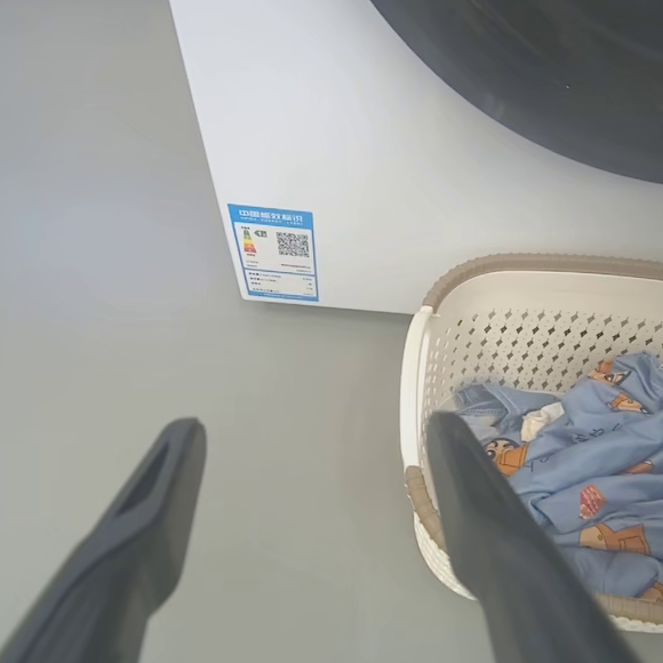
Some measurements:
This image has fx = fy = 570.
<question>Would you say the small blue label is wider than 30 millimeters?
A. No
B. Yes</question>
<answer>B.</answer>
<question>Please tell me the depth of the basket as seen from the camera.
A. 428 millimeters
B. 232 millimeters
C. 792 millimeters
D. 1464 millimeters</question>
<answer>A.</answer>
